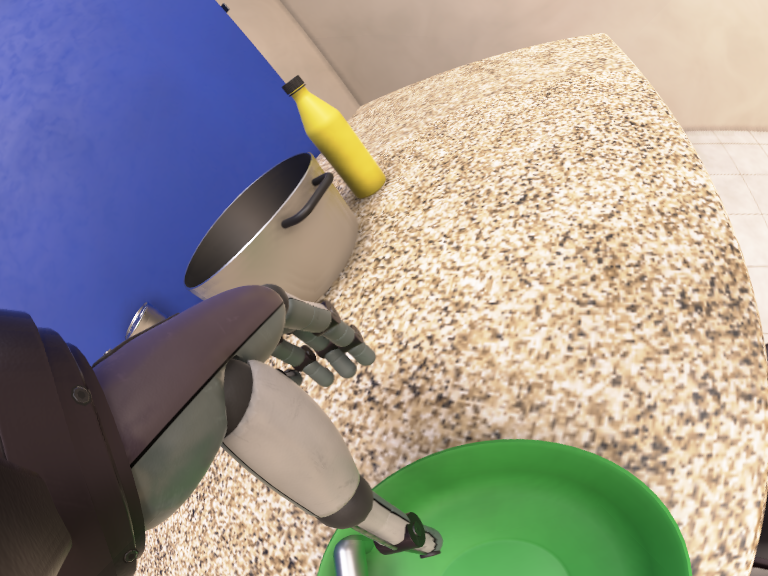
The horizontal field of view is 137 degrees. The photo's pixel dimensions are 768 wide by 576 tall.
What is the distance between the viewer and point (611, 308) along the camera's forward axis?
7.77 inches

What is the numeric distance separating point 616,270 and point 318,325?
22.7cm

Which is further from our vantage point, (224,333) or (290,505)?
(290,505)

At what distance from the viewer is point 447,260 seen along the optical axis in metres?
0.321

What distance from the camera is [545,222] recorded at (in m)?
0.279

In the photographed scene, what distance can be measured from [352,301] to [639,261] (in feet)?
0.960

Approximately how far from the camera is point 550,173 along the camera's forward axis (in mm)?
314

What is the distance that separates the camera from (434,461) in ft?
0.511

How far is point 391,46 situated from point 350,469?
6.981 feet

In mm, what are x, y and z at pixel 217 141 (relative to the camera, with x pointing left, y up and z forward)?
(369, 324, 596)

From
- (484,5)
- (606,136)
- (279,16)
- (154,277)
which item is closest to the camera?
(606,136)

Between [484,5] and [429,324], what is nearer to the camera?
[429,324]

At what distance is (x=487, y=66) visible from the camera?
0.643 m

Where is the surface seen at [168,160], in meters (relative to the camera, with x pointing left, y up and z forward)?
(0.434, 0.257, 0.512)

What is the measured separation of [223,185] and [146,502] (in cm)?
70.4

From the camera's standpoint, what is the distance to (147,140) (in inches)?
18.50

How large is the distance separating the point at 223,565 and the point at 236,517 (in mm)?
63

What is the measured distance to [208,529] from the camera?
25.8 centimetres

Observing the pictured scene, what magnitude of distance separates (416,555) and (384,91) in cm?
227.4

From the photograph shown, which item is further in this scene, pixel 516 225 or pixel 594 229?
pixel 516 225

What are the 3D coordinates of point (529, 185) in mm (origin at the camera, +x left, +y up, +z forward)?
(-162, 114, 321)

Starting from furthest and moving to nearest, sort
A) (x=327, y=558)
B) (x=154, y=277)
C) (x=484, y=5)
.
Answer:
1. (x=484, y=5)
2. (x=154, y=277)
3. (x=327, y=558)

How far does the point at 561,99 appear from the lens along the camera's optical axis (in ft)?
1.286
